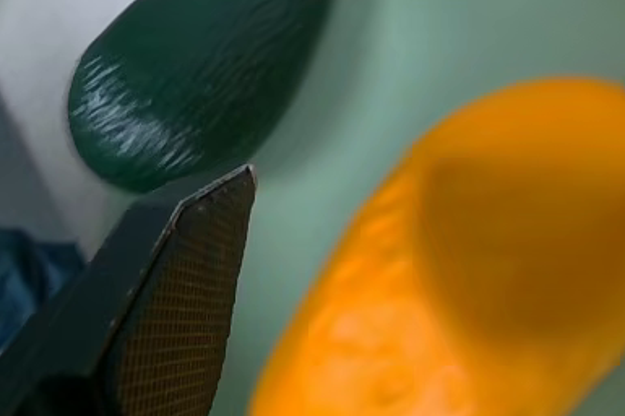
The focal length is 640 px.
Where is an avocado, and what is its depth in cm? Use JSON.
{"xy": [182, 86], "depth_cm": 17.6}
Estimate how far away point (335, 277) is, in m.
0.129
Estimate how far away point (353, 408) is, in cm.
11.9
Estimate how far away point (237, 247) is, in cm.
9.4
